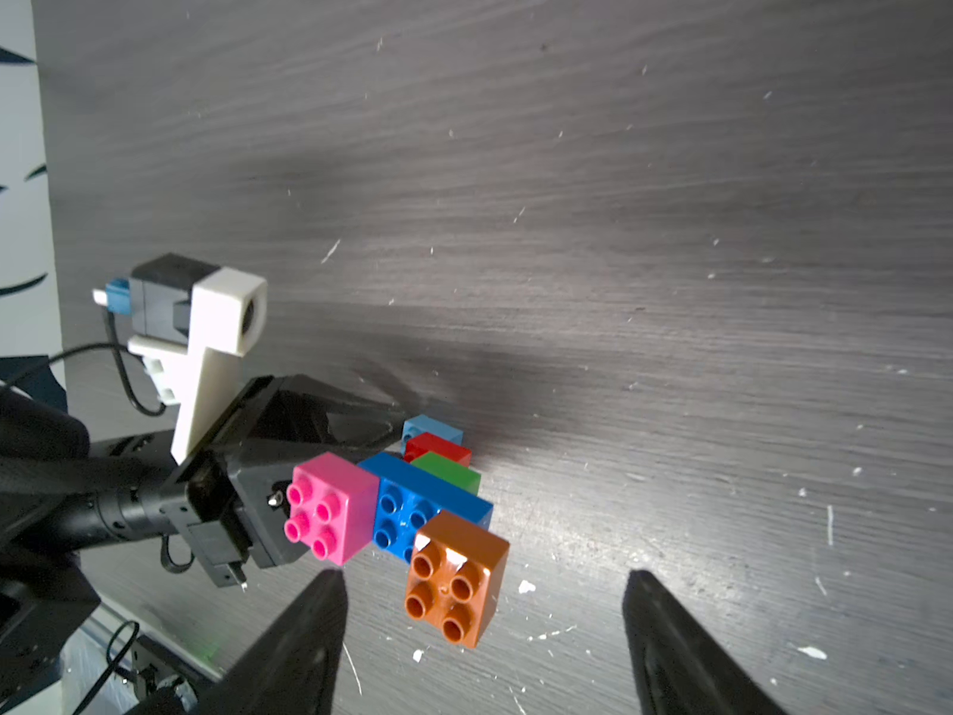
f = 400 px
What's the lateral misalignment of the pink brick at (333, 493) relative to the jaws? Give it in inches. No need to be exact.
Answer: Left 3 in.
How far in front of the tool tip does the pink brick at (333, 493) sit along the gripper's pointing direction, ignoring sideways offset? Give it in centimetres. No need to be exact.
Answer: 6 cm.
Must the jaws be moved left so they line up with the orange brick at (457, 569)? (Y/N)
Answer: Y.
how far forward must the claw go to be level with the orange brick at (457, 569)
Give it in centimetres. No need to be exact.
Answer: 3 cm.
